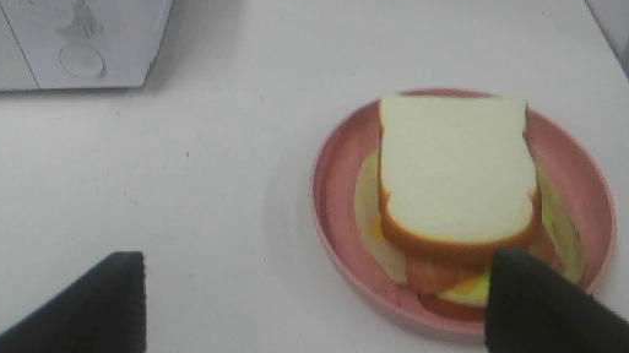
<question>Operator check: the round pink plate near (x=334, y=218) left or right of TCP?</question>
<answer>right</answer>
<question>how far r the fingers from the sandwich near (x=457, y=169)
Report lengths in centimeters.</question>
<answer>about 30.1 centimeters</answer>
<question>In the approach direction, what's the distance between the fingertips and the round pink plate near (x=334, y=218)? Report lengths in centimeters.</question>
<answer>about 28.3 centimeters</answer>
